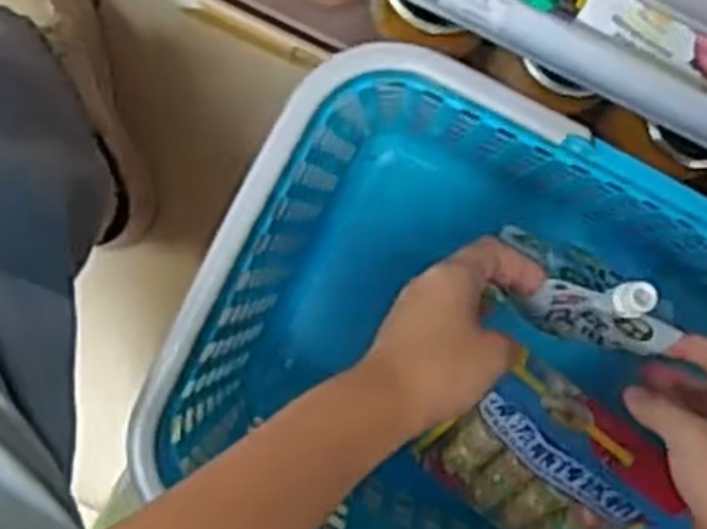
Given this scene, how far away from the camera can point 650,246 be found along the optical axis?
73.4 cm

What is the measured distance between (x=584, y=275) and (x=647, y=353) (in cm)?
6.1

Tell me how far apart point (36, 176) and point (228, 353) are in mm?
178

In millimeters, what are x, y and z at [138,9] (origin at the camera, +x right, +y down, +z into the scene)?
(-185, -221, 996)

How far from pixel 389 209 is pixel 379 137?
53 mm

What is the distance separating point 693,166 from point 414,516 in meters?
0.310

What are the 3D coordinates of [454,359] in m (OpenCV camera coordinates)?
(0.045, 0.042, 0.489)

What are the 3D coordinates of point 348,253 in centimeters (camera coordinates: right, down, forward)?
(-0.3, -0.7, 77.1)

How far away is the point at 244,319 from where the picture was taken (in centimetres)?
74.0

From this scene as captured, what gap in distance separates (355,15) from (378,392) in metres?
0.448

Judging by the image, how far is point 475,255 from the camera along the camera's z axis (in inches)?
21.36

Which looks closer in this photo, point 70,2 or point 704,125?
point 704,125

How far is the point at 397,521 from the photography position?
70.5 cm

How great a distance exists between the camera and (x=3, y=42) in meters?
0.782

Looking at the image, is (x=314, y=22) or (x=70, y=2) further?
(x=70, y=2)

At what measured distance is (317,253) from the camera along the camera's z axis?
758mm

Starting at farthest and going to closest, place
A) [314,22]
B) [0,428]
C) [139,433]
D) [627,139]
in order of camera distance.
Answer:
[314,22] > [627,139] > [139,433] > [0,428]

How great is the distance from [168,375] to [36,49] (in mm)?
353

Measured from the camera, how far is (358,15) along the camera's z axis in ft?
2.761

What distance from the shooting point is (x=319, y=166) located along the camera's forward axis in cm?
72.9

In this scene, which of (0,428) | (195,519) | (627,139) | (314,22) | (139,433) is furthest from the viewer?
(314,22)

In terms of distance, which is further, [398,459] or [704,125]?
[398,459]

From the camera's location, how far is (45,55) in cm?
84.2
